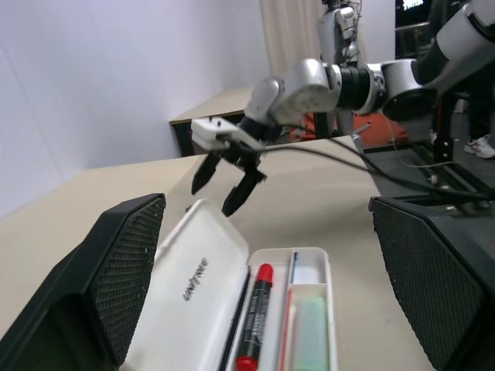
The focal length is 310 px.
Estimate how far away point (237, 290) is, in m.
0.293
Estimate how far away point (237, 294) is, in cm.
29.0
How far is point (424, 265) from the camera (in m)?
0.073
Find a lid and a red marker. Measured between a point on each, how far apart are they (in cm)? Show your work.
Lid: at (198, 276), depth ~ 25.8 cm
Red marker: at (251, 336), depth ~ 24.9 cm
Difference across the image ~ 6.5 cm
Depth difference = 25.8 - 24.9 = 0.9 cm
Total distance = sqrt(difference across the image**2 + depth difference**2) = sqrt(6.5**2 + 0.9**2) = 6.6 cm
